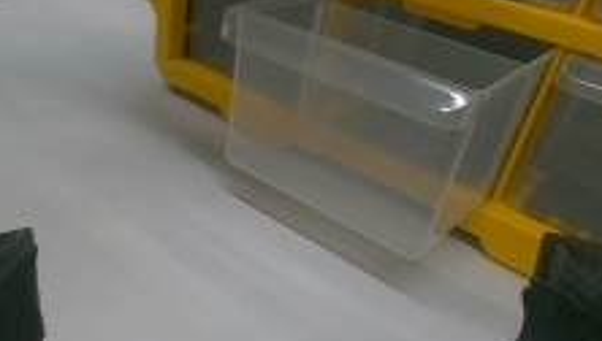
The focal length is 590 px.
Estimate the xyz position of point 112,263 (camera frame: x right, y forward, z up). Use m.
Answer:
(-0.086, 0.257, -0.042)

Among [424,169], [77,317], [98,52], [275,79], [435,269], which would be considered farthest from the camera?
[98,52]

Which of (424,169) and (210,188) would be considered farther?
(210,188)

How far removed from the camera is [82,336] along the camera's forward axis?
0.711 ft

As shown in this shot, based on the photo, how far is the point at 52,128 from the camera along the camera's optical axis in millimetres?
359

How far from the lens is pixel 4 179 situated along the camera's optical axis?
0.300 meters

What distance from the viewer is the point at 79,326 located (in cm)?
22.1

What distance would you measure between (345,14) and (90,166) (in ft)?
0.538

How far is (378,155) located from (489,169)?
2.46 inches

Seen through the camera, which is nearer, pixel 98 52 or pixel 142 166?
pixel 142 166

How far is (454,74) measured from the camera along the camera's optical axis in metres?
0.303

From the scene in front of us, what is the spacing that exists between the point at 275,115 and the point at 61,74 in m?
0.234

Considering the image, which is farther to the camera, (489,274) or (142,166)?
(142,166)

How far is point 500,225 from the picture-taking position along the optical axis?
311mm

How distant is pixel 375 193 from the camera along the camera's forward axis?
0.874 ft

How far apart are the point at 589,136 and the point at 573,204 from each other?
34mm

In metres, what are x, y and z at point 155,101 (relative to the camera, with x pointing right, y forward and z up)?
(-0.105, 0.420, 0.049)

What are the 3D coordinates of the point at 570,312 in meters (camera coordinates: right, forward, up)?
(0.034, 0.079, -0.018)

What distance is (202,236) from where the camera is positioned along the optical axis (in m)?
0.290

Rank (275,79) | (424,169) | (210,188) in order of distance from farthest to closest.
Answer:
(210,188)
(275,79)
(424,169)

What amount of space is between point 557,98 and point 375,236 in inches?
4.09

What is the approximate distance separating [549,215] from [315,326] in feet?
0.451

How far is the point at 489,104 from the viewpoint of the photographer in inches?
9.10
